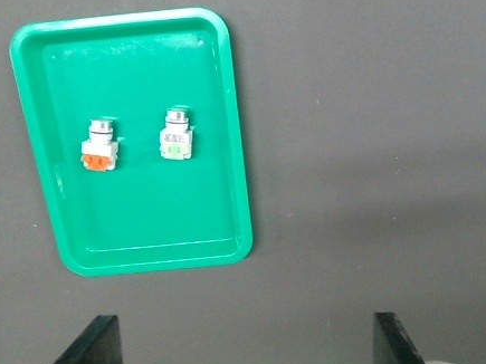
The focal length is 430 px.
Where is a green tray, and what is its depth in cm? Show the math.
Pixel: (154, 213)
Edges: (116, 16), (145, 270)
Apparent size = sqrt((145 - 116)^2 + (270 - 16)^2) = 256 px
Actual size: about 33.1 cm
Distance = focal length * actual size / apparent size = 430 * 33.1 / 256 = 55.6 cm
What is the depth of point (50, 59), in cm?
54.2
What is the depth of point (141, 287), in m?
0.632
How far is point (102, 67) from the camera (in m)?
0.546
